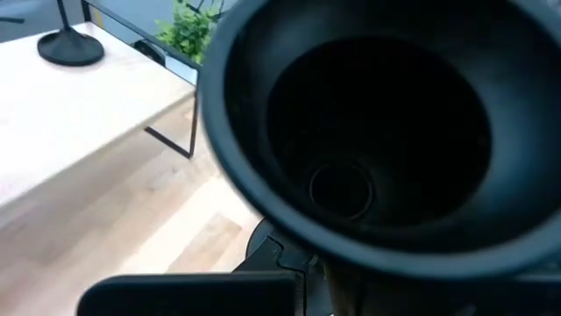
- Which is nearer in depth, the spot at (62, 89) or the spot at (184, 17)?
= spot at (62, 89)
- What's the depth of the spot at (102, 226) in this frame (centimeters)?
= 37.6
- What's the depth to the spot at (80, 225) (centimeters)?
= 36.9
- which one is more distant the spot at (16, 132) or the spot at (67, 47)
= spot at (67, 47)
